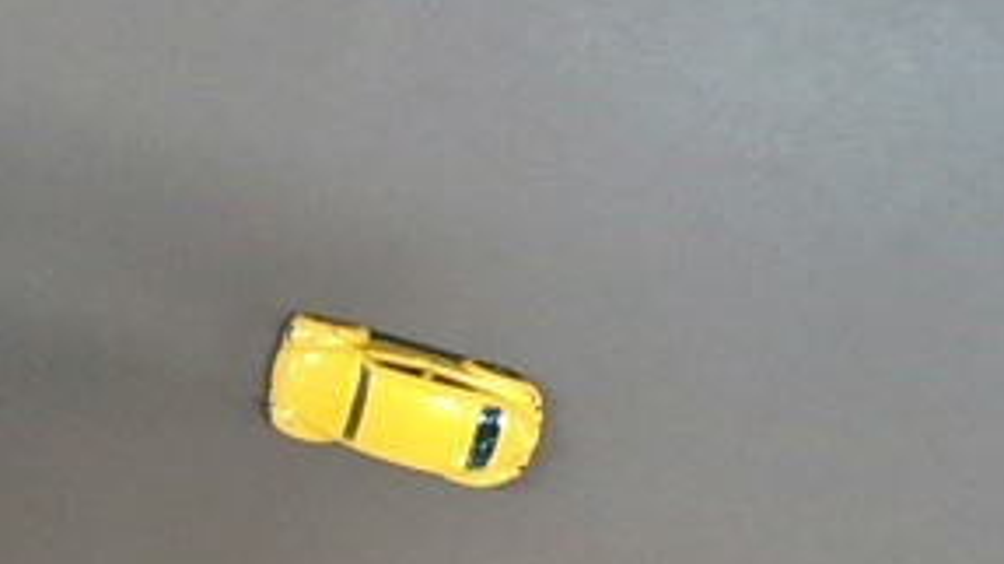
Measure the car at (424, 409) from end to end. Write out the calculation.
True size ≈ 10.4 cm
Edge pixels: (269, 366), (539, 441)
Size in pixels = √((539 - 269)² + (441 - 366)²) = 280 px
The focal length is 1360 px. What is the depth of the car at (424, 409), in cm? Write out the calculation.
Depth = focal length · true size / size in pixels = 1360 · 10.4 / 280 = 50.5 cm
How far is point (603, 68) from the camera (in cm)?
51.0
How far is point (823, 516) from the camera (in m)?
0.534
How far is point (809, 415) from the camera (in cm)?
52.8
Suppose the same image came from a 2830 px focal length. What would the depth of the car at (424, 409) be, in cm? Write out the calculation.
Depth = focal length · true size / size in pixels = 2830 · 10.4 / 280 = 105.1 cm
